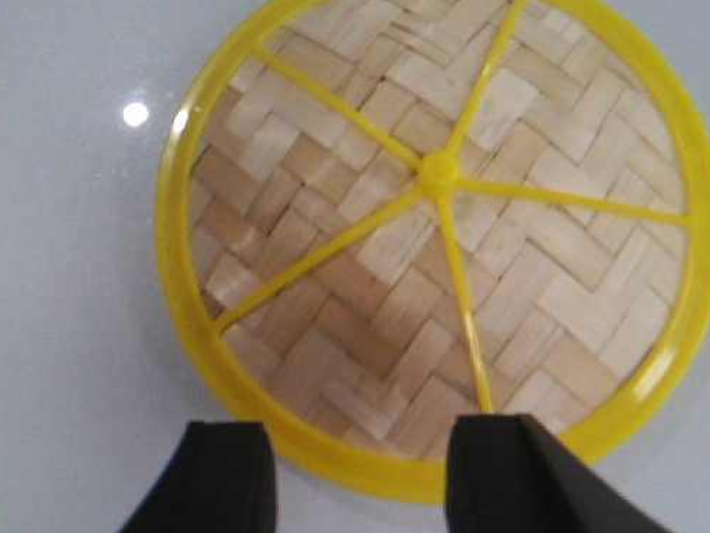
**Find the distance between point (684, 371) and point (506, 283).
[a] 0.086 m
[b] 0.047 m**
a

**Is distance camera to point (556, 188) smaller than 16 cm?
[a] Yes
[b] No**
b

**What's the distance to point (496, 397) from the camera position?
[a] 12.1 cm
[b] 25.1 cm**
b

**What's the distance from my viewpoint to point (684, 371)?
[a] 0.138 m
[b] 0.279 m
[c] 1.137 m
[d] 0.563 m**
b

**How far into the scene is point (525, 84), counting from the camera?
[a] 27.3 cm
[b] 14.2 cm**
a

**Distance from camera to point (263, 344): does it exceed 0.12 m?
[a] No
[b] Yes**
b

